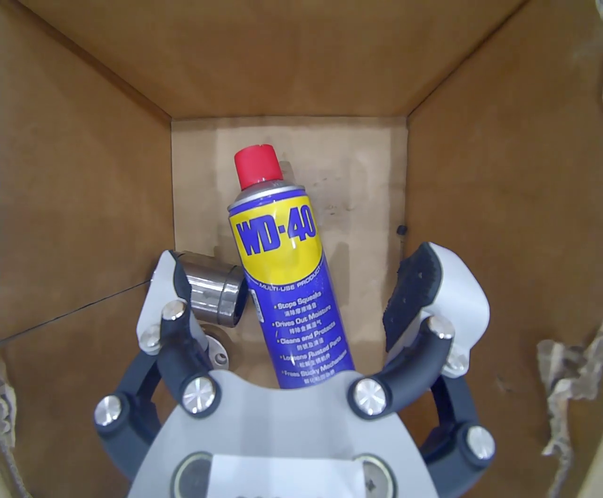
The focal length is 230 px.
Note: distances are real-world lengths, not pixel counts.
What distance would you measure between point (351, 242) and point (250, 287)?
0.336ft

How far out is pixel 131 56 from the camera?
4.68 inches

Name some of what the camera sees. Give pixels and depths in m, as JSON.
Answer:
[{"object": "short steel sleeve", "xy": [215, 292], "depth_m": 0.180}, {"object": "round metal flange", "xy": [217, 352], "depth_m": 0.208}]

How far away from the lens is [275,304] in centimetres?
15.6

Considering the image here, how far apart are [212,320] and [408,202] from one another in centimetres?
19.9

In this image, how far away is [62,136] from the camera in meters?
0.110

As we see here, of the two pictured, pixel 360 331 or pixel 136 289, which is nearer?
pixel 136 289

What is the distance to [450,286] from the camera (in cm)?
7.3

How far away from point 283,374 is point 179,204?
173 millimetres

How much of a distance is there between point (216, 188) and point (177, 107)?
0.237 ft

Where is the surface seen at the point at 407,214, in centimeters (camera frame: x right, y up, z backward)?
(10.7, 2.8, -20.3)

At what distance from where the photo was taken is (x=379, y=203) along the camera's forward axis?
0.679 feet

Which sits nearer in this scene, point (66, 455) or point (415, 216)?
point (66, 455)

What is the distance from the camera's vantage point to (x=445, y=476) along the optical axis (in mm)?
50

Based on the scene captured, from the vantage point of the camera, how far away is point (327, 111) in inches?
7.46

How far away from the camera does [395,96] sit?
163 mm

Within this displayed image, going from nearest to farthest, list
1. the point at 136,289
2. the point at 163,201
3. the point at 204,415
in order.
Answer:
the point at 204,415
the point at 136,289
the point at 163,201

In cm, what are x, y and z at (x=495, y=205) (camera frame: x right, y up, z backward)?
(10.2, 1.9, -10.4)
